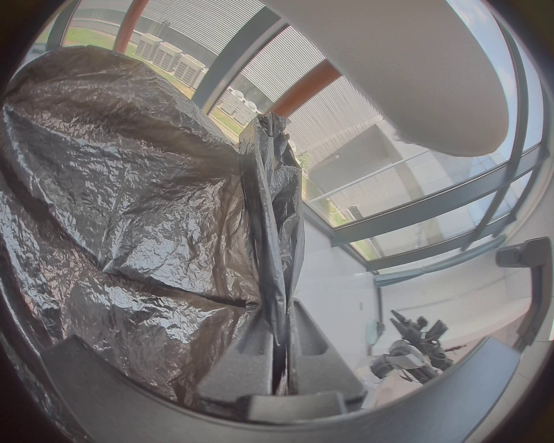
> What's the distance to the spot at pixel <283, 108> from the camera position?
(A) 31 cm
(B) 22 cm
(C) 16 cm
(C) 16 cm
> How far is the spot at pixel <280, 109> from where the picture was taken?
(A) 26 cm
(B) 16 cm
(B) 16 cm
